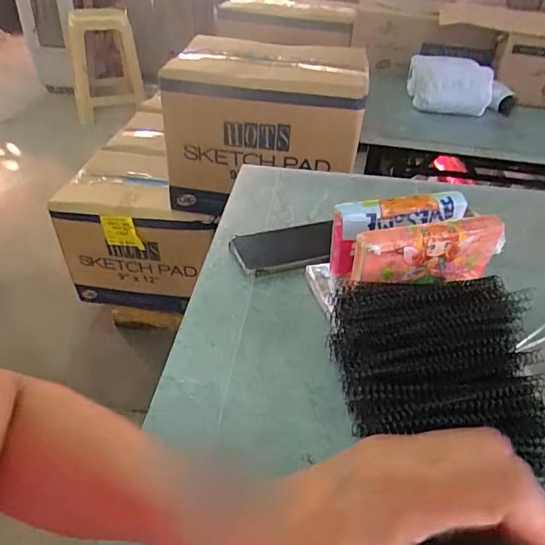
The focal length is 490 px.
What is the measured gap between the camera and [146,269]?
1.475 m

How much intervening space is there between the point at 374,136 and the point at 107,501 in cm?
119.1

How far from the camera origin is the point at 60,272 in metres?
1.816

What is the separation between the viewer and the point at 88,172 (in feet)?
5.264

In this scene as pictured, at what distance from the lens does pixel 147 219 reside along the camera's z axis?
136.5cm

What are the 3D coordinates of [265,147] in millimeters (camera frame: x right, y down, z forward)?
(-17, -309, 1203)

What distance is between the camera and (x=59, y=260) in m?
1.848

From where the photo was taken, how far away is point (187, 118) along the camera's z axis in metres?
1.208

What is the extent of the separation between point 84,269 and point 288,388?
4.049 feet

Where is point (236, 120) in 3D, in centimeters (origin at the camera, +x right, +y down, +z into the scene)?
(-8.7, -36.3, 116.1)

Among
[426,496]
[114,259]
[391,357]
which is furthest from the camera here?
[114,259]

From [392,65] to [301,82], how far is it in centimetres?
80.7

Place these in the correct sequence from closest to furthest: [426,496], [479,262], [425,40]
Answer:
[426,496], [479,262], [425,40]

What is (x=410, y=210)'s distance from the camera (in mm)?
526

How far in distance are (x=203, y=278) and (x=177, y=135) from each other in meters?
0.757

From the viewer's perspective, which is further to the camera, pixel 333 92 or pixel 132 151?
pixel 132 151

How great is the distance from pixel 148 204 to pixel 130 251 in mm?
166

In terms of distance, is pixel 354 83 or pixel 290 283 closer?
pixel 290 283

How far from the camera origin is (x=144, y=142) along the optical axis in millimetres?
1789

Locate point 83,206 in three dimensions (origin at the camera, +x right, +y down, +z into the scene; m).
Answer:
(-0.539, -0.188, 1.389)

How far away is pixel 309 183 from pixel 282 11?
1610 millimetres

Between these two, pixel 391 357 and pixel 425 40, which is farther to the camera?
pixel 425 40

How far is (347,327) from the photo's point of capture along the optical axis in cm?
43.4
